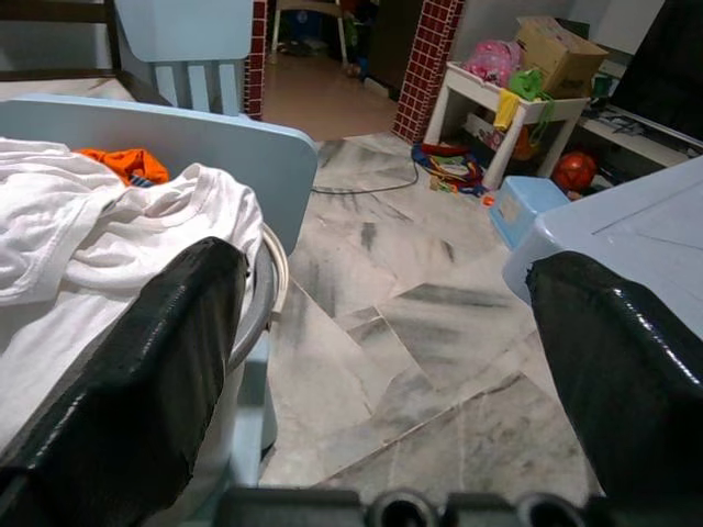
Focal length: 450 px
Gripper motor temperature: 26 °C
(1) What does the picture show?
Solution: A cluttered room seen between two black gripper fingers, with clothes piled on the left, a marble-look floor, and a small white table holding a cardboard box and a pink bag.
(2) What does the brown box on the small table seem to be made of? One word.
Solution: Cardboard
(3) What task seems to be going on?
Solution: The gripper seems to be handling laundry.
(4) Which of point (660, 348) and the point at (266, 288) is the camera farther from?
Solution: point at (266, 288)
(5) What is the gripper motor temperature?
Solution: The gripper motor temperature is 26 °C.
